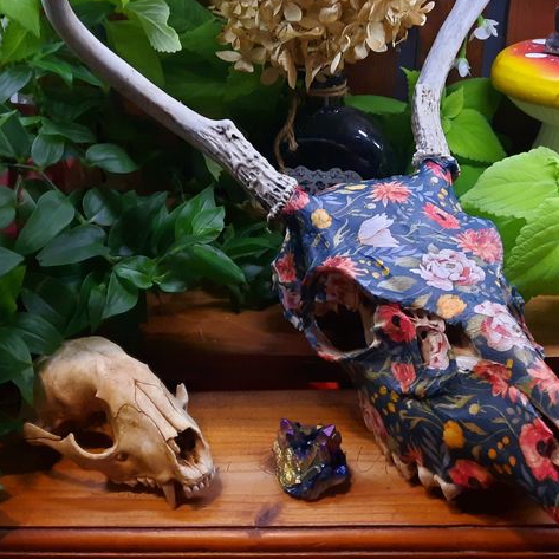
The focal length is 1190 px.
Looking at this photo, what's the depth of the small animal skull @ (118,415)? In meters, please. about 0.64 m
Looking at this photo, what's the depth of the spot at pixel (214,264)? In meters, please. about 0.71 m
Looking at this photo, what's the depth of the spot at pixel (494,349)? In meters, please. about 0.61 m
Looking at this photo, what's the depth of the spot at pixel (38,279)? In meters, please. about 0.68 m
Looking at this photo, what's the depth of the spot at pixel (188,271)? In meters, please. about 0.71 m
